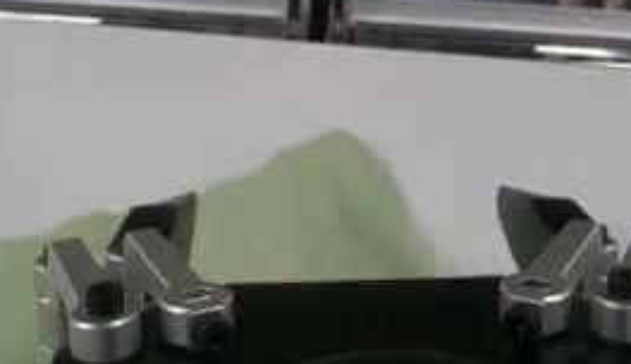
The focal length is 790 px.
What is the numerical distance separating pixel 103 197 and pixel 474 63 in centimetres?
17.6

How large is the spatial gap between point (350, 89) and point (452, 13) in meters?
0.865

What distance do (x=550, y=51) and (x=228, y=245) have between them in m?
0.987

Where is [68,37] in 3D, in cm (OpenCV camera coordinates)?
(-11.4, -6.7, 37.0)

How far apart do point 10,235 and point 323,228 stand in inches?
4.16

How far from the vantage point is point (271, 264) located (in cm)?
27.1

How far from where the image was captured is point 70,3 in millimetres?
1187

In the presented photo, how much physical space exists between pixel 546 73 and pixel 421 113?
0.071m

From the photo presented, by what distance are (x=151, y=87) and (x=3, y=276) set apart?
10.9 centimetres

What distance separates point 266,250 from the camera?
0.275 metres

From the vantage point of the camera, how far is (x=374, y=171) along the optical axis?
0.304 metres

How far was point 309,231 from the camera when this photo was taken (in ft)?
0.920

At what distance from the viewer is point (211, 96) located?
0.338 metres

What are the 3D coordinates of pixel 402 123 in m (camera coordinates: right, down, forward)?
(0.037, -0.025, 0.329)

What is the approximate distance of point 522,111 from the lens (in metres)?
0.336

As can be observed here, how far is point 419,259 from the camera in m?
0.273

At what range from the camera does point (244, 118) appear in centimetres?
32.9

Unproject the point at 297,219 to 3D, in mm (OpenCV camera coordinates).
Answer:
(-6, 12, 285)
